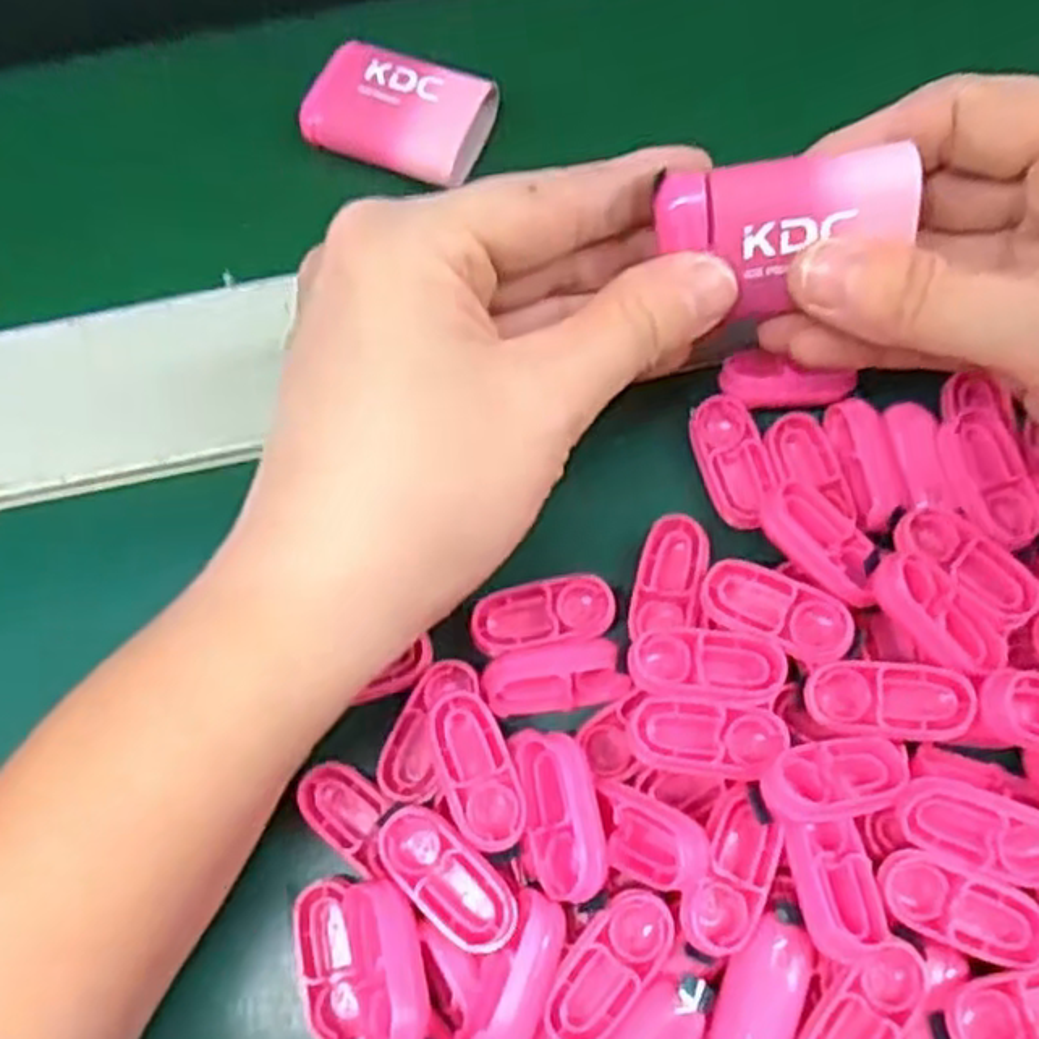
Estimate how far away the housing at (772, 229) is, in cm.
21.8
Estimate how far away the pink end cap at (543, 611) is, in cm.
24.1
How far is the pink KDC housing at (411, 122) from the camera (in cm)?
29.7
